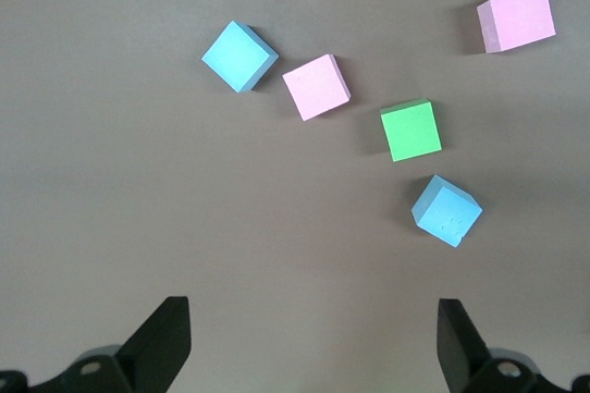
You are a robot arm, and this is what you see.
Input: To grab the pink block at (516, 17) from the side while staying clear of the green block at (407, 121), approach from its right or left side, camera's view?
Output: right
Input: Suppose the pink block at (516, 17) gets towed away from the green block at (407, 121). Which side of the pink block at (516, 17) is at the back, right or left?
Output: left
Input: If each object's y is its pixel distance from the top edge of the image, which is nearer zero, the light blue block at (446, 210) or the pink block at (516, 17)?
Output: the pink block
